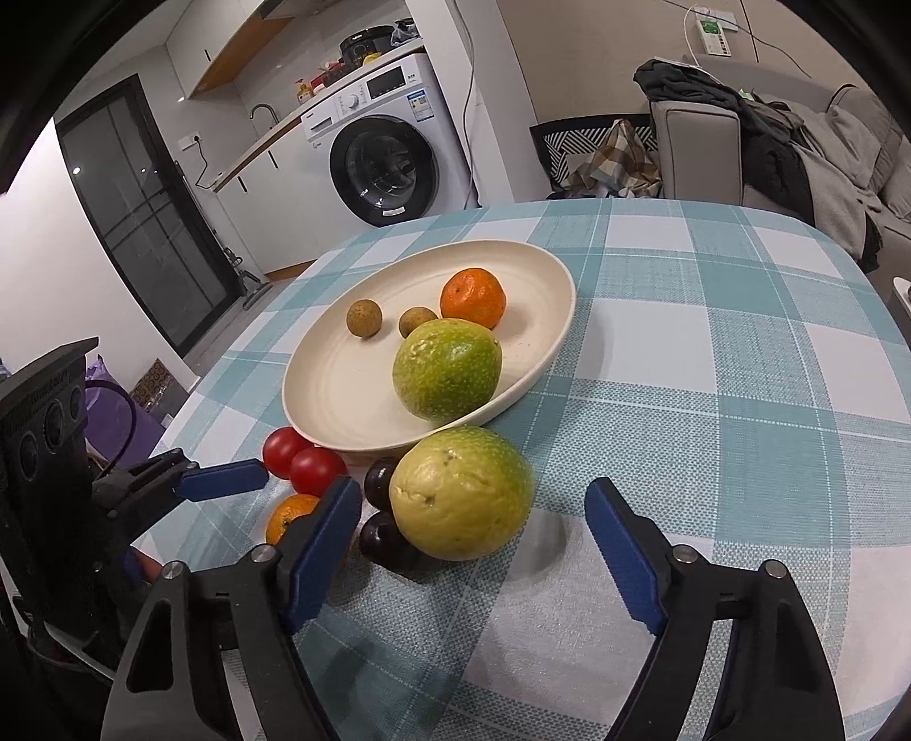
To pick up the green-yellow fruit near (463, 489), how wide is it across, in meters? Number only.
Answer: 0.047
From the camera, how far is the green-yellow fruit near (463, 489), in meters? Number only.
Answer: 0.102
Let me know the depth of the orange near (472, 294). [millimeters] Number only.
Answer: 194
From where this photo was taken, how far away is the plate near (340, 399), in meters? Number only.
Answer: 0.217
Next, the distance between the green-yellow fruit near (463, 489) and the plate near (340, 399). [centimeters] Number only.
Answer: 14.4
